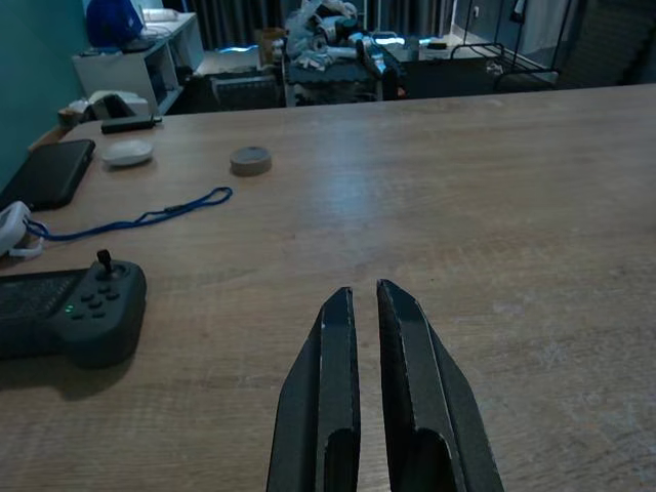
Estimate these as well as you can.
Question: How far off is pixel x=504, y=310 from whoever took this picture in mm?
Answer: 308 mm

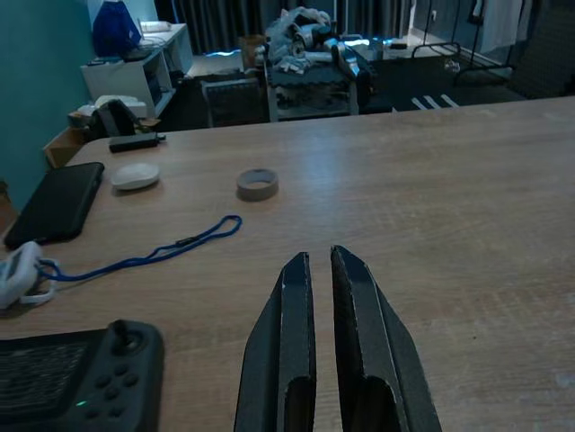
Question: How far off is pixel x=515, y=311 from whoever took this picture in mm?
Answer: 287 mm

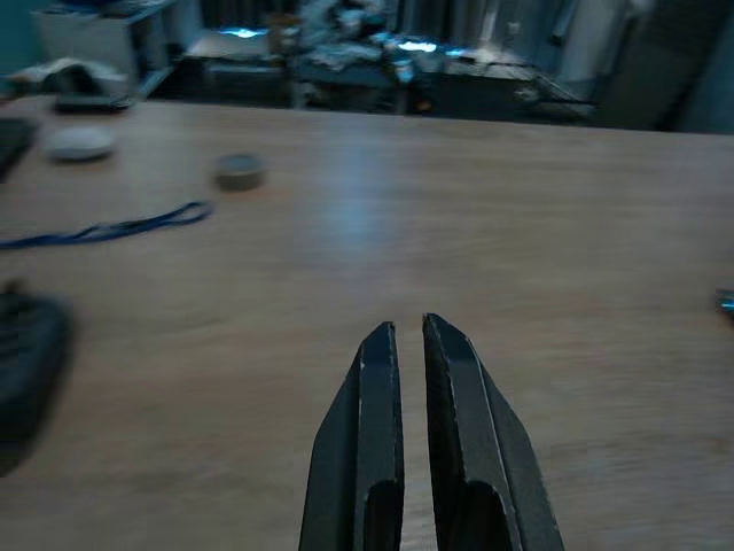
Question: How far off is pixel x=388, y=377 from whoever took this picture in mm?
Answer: 87 mm

